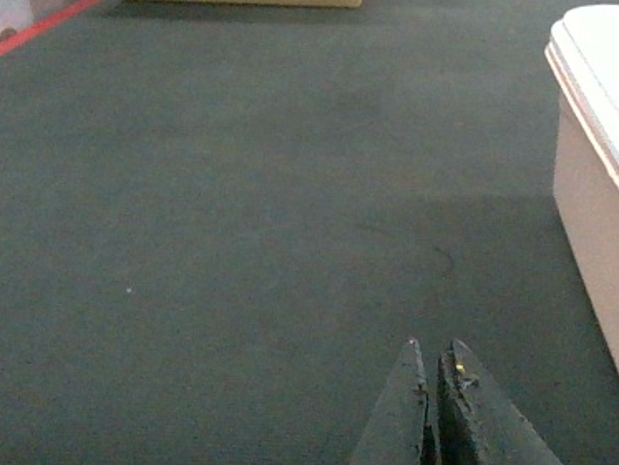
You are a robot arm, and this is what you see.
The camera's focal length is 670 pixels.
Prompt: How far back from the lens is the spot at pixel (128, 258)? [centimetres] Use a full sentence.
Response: Along the camera's viewing axis, the spot at pixel (128, 258) is 54.2cm out.

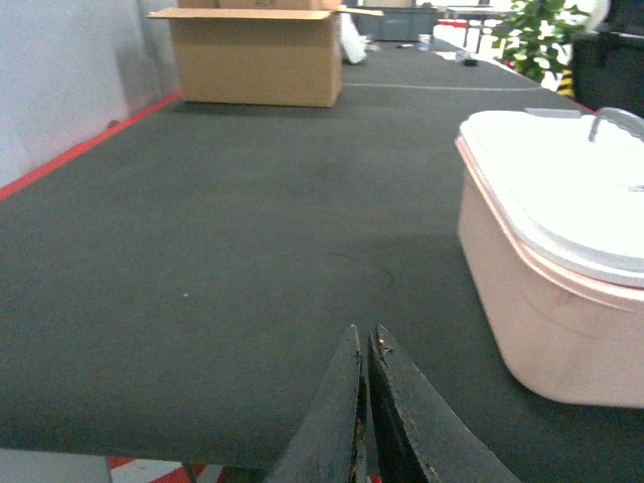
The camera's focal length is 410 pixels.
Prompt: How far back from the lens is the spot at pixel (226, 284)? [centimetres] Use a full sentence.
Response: Along the camera's viewing axis, the spot at pixel (226, 284) is 48.2cm out.

